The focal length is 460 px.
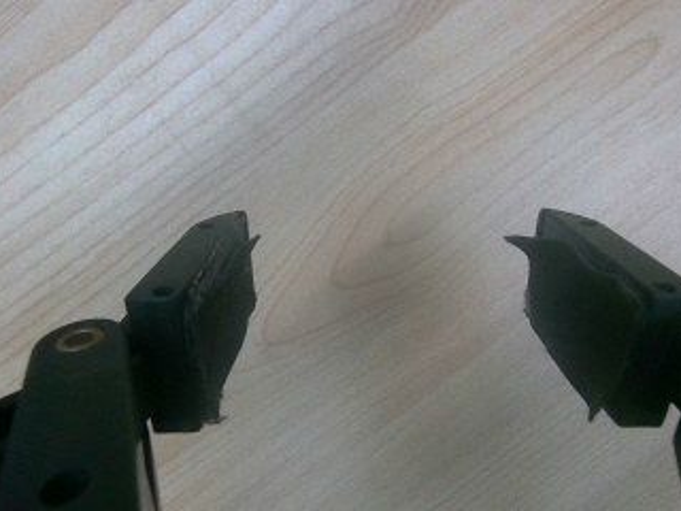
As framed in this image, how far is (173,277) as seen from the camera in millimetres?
79

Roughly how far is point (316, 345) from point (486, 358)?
5.6 centimetres

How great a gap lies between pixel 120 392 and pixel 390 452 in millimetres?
112

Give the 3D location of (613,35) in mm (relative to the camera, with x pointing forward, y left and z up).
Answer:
(140, -86, 69)

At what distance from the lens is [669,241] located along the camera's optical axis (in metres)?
0.143

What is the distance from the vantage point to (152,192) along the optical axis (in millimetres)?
154

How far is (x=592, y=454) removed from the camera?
148 millimetres

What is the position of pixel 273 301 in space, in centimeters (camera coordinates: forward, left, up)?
(15.3, 2.2, -1.5)

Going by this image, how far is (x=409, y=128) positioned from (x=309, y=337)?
0.246 feet

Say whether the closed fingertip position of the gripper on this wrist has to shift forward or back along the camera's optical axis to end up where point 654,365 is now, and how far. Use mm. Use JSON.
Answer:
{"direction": "back", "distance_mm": 36}

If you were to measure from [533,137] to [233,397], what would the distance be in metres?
0.129

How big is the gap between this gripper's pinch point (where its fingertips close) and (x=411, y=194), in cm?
4.5

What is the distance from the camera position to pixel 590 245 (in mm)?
84

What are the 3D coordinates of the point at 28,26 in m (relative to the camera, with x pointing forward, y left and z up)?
(0.153, 0.101, 0.074)

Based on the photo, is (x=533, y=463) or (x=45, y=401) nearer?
(x=45, y=401)

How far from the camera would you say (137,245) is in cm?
15.5

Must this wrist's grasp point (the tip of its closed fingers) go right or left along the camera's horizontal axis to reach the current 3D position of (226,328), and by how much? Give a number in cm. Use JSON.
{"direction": "left", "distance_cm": 3.2}

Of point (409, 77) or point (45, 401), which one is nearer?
point (45, 401)

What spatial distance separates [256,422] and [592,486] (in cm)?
11.4

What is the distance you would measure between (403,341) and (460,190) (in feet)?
0.172

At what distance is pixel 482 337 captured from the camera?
14.9cm

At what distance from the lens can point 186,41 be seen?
15.0 cm

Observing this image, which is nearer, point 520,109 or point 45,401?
point 45,401

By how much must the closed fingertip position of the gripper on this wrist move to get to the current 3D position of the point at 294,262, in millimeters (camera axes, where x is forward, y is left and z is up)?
(44, 25, -7)

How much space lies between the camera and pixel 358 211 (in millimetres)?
149
